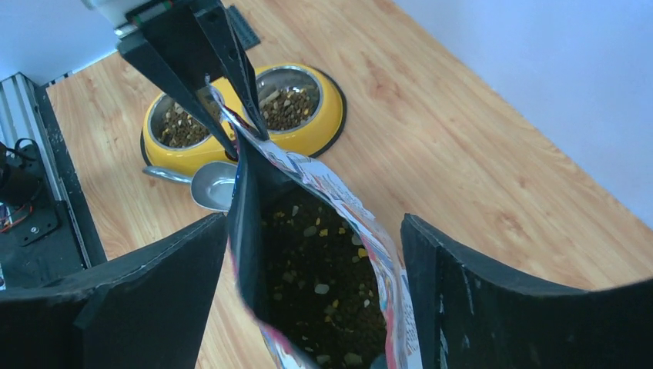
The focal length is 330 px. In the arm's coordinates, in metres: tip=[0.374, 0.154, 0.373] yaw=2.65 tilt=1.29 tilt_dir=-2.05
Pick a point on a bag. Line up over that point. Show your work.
Bag: at (320, 269)
Where the gripper would land: (331, 284)
Offset right in the picture ≈ -0.011 m
Offset up in the picture ≈ 0.017 m
Picture right, in the arm's axes = (cos(yaw), sin(yaw)) = (cos(2.65), sin(2.65)) = (-0.882, 0.472)
Picture up, in the arm's axes = (-sin(yaw), cos(yaw)) = (-0.472, -0.882)
Move = offset right × picture right + offset up × picture up = -0.011 × (-0.882, 0.472) + 0.017 × (-0.472, -0.882) = (0.002, -0.020) m
New position = tip + move = (0.374, 0.154) + (0.002, -0.020) = (0.376, 0.134) m
Length of the move = √(0.002² + (-0.020)²) = 0.02010 m
Already lined up (within 0.02 m)? 0.02010 ≥ 0.02, so no
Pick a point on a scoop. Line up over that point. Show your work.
Scoop: at (212, 181)
Where the gripper would land: (331, 284)
Offset right in the picture ≈ -0.199 m
Offset up in the picture ≈ 0.181 m
Picture right, in the arm's axes = (cos(yaw), sin(yaw)) = (cos(2.65), sin(2.65)) = (-0.882, 0.472)
Picture up, in the arm's axes = (-sin(yaw), cos(yaw)) = (-0.472, -0.882)
Move = offset right × picture right + offset up × picture up = -0.199 × (-0.882, 0.472) + 0.181 × (-0.472, -0.882) = (0.090, -0.254) m
New position = tip + move = (0.374, 0.154) + (0.090, -0.254) = (0.464, -0.100) m
Length of the move = √(0.090² + (-0.254)²) = 0.269 m
Already lined up (within 0.02 m)? 0.269 ≥ 0.02, so no
